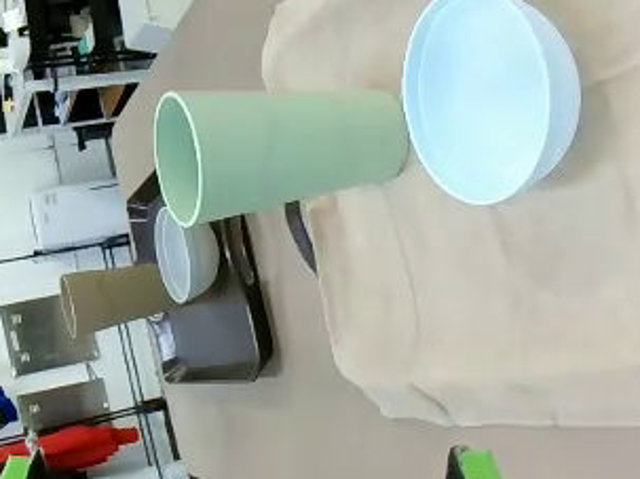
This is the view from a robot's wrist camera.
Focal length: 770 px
Do you know how wide the green cup is?
[A] 2.8 in [B] 0.7 in [C] 1.4 in [D] 5.8 in
Answer: [A] 2.8 in
If you measured the green cup with a tape, what would you get along its longest side?
[A] 6.7 in [B] 4.4 in
Answer: [A] 6.7 in
Identify the one closer to the camera: the green cup or the mat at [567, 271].
[A] the mat [B] the green cup
Answer: [A] the mat
